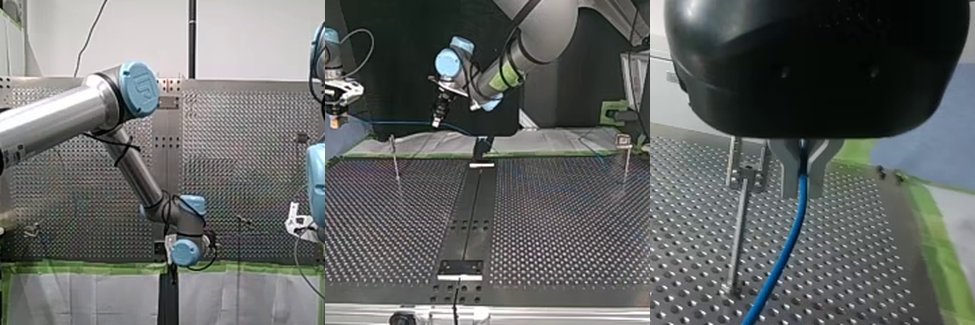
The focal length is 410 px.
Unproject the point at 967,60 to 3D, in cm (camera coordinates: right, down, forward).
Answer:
(46.1, -30.6, 130.4)

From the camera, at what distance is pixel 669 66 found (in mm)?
1136

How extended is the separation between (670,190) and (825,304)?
254 millimetres

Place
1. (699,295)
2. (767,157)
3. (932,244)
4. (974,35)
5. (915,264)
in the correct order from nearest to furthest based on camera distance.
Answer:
(767,157), (699,295), (915,264), (932,244), (974,35)

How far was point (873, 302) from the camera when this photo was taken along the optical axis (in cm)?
39.8

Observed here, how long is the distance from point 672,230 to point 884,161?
595 millimetres

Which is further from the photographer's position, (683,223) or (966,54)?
(966,54)

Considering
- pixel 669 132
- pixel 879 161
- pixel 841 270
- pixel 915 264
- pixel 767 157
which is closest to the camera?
pixel 767 157

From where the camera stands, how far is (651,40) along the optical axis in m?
1.233

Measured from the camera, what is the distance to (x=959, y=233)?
57.9 centimetres

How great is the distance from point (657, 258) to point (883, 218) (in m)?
0.306

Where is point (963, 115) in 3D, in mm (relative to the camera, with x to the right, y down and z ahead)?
(350, -108, 1011)

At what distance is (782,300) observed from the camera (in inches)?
14.65

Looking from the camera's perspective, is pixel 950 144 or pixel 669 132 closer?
pixel 669 132

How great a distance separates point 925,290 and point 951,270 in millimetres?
64

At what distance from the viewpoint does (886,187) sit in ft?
2.205

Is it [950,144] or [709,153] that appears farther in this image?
[950,144]

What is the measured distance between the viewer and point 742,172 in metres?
0.326

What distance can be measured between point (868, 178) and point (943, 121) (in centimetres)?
39.4

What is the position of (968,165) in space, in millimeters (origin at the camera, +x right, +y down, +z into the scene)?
(327, 8, 909)

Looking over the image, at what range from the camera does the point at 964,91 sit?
1.068 metres

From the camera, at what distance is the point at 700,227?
453 millimetres

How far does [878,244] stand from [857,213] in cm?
7.3
